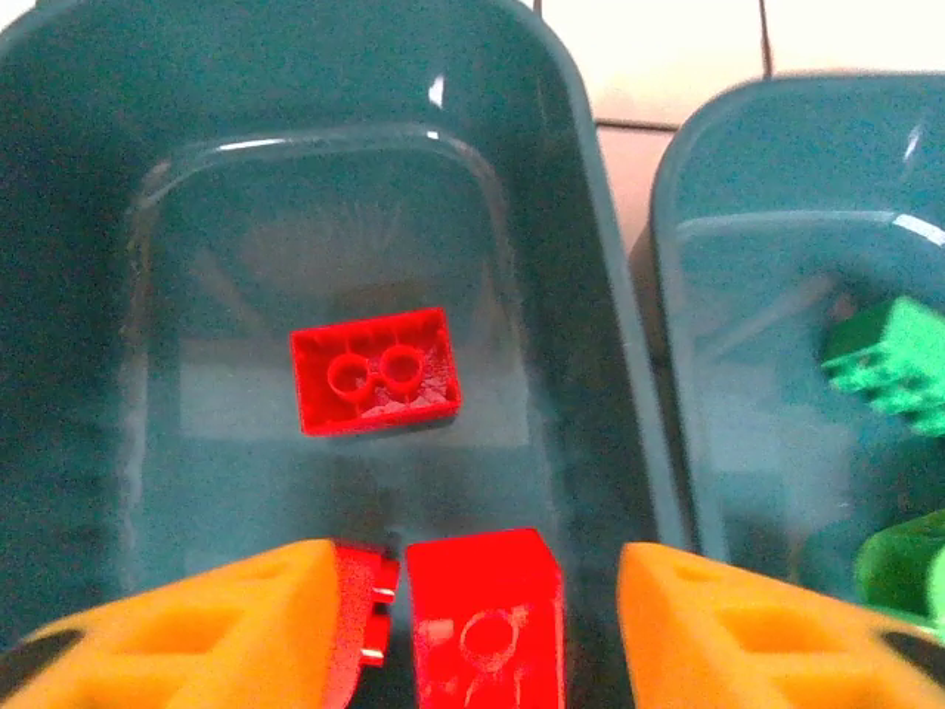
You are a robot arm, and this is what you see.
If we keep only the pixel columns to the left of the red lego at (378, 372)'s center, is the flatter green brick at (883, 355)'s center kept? no
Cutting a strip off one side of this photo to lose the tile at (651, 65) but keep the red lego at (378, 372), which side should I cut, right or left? right
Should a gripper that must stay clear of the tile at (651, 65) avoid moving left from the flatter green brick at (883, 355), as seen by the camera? yes
